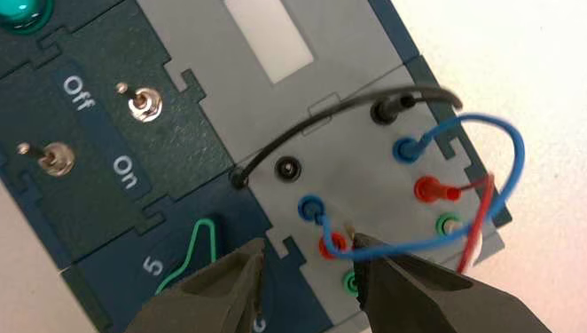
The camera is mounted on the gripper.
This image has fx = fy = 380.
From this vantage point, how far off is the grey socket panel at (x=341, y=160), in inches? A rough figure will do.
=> 8 in
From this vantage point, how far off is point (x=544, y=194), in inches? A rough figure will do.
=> 11 in
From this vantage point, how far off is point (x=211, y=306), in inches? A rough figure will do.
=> 3 in
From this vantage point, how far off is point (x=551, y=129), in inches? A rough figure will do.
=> 11 in
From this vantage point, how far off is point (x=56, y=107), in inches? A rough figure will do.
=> 7 in
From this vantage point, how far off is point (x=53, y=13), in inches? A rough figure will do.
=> 7 in
